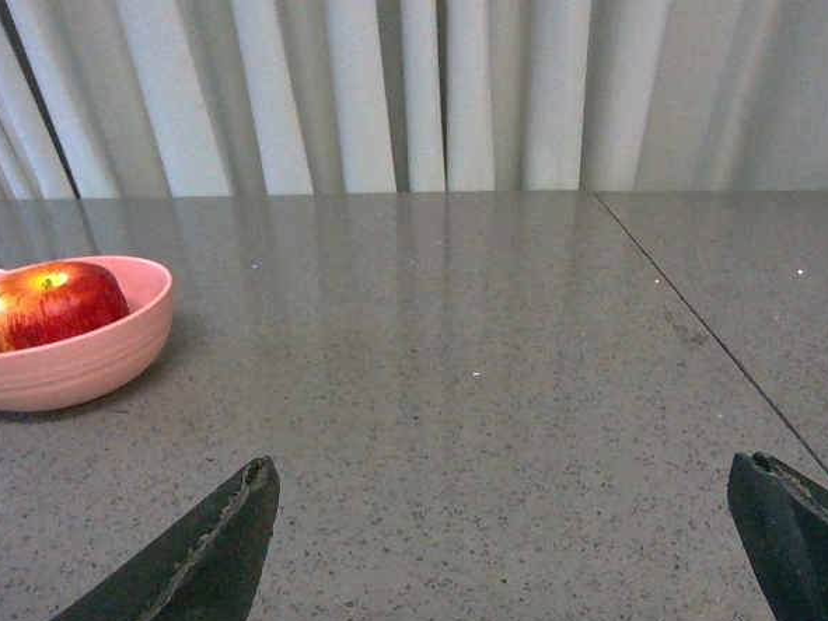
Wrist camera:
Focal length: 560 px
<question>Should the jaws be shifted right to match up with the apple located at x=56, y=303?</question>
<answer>nope</answer>
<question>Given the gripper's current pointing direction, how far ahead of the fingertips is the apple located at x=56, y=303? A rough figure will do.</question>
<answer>20 cm</answer>
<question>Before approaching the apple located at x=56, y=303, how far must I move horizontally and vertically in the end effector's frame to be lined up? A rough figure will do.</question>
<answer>22 cm to the left; 6 cm down</answer>
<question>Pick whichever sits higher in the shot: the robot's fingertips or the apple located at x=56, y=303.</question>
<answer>the apple located at x=56, y=303</answer>
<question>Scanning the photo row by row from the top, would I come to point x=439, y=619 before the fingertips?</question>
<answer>nope</answer>
